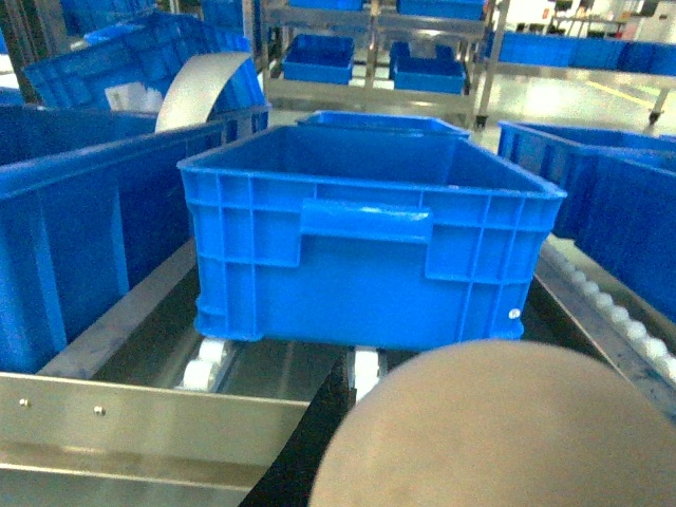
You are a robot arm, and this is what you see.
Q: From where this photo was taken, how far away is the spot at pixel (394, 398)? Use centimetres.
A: 8.6 centimetres
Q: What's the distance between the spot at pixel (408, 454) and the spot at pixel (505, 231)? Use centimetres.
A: 30.8 centimetres
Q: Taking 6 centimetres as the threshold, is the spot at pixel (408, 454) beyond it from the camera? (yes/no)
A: yes
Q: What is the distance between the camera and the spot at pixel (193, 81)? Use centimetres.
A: 68.8 centimetres
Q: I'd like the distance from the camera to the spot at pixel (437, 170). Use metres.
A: 0.769 metres
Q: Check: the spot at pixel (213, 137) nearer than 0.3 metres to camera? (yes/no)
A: no
